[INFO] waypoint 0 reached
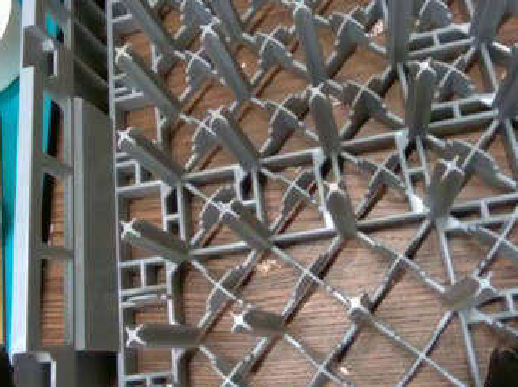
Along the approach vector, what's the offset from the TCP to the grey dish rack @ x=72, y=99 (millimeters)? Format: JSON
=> {"value_mm": 246}
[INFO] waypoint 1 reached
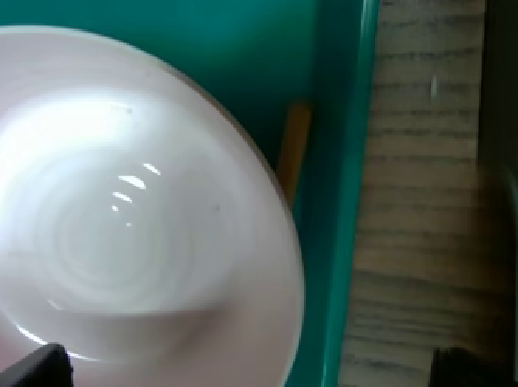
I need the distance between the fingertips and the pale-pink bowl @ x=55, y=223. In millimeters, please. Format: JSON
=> {"value_mm": 86}
